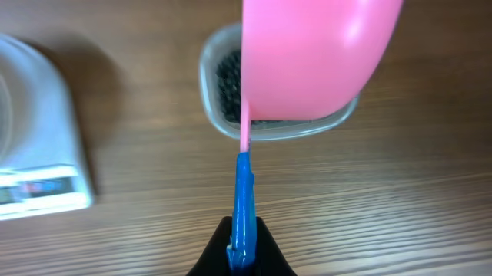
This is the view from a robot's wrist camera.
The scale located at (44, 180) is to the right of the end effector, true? no
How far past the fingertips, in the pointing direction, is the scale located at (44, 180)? Roughly 7.1 inches ahead of the tips.
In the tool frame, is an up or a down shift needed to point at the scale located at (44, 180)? It's down.
